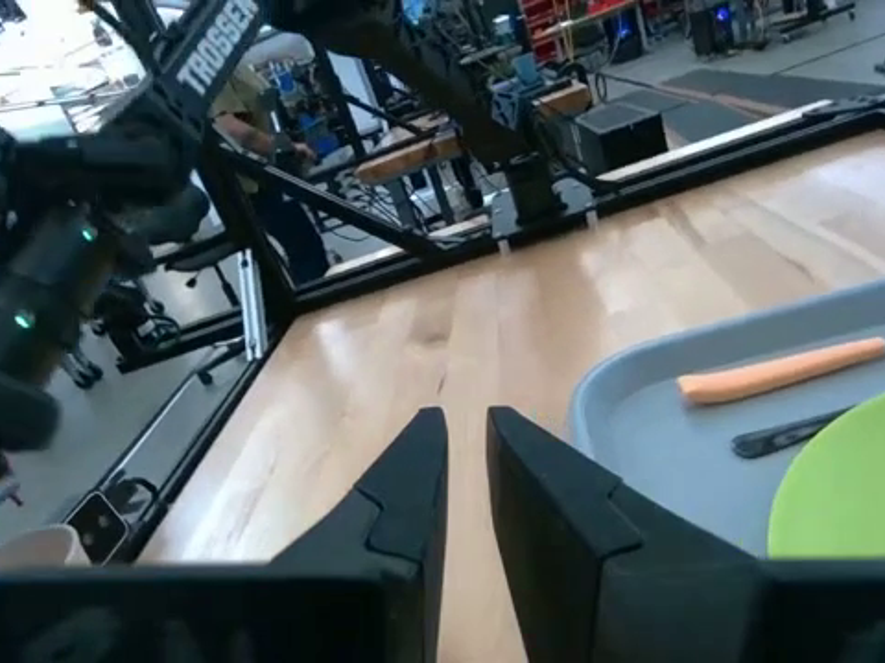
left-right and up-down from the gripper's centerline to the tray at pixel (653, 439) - right 5 in, down 5 in
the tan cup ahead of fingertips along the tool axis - 5 in
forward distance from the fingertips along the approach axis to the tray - 8 in
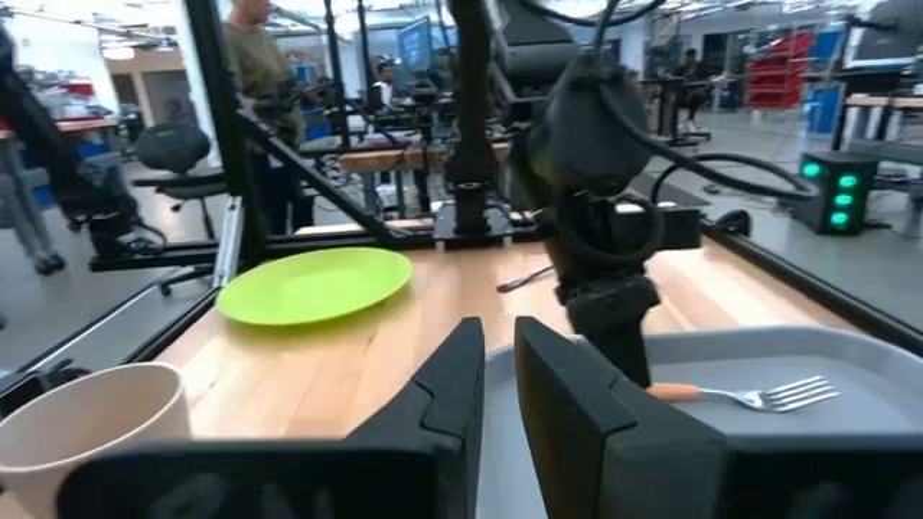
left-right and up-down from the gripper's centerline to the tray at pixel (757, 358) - right 10 in, down 7 in
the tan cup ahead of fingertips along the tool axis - 5 in
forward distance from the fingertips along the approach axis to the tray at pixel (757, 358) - 10 in
